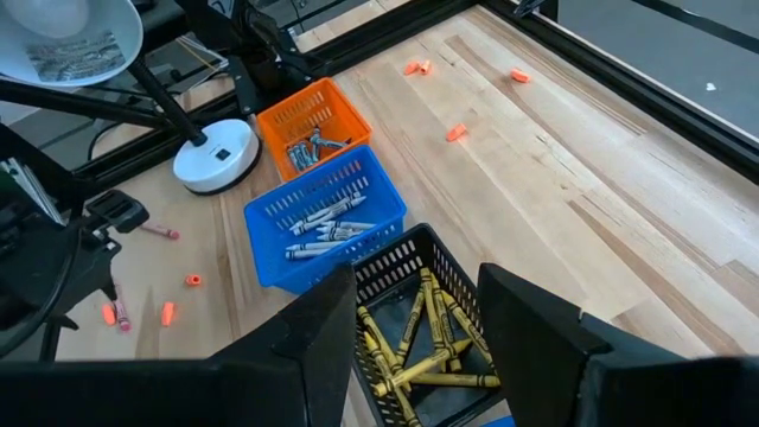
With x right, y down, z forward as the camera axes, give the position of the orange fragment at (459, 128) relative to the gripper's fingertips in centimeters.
7.9, -12.4, 36.8
